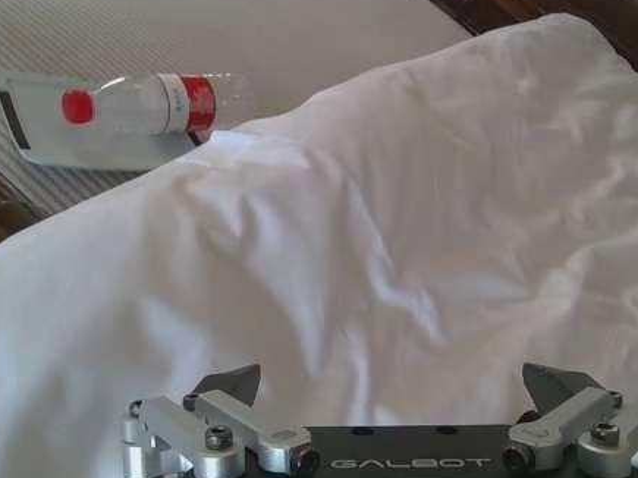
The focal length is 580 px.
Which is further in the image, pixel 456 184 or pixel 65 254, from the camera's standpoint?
pixel 456 184

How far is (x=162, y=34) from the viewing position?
0.81 meters

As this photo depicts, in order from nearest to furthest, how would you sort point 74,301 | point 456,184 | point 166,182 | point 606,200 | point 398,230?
point 74,301
point 166,182
point 398,230
point 456,184
point 606,200

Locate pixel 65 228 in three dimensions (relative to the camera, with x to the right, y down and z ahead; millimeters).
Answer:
(-119, -5, 281)

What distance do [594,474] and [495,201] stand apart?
1.493 feet

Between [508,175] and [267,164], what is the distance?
1.104ft

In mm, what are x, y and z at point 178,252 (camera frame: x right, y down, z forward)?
(-69, 7, 290)

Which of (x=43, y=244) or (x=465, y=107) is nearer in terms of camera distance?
(x=43, y=244)

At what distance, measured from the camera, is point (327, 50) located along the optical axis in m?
1.04

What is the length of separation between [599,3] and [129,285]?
3.05 m

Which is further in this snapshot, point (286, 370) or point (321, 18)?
point (321, 18)

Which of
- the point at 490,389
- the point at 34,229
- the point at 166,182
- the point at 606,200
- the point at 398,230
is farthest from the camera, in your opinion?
the point at 606,200

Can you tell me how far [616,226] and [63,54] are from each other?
2.202ft

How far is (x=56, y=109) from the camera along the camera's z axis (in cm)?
59.2

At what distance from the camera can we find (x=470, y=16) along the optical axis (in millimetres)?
2953

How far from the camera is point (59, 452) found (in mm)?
217

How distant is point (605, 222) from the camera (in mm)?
651

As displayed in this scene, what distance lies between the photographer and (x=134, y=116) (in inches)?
23.88

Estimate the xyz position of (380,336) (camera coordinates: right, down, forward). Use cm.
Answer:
(3.9, 6.2, 36.4)

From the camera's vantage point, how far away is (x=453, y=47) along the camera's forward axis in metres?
0.77

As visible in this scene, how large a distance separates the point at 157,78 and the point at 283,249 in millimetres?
365

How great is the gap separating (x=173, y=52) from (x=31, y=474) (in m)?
0.68

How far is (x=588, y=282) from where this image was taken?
1.738 feet
